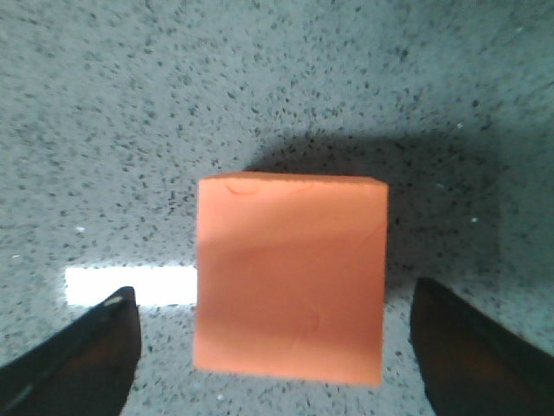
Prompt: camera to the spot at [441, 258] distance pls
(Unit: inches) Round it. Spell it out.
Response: Seven inches

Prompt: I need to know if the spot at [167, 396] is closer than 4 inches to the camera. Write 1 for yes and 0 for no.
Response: 0

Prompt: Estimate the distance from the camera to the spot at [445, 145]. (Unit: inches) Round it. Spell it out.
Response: Seven inches

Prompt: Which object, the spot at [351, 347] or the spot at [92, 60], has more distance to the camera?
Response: The spot at [92, 60]

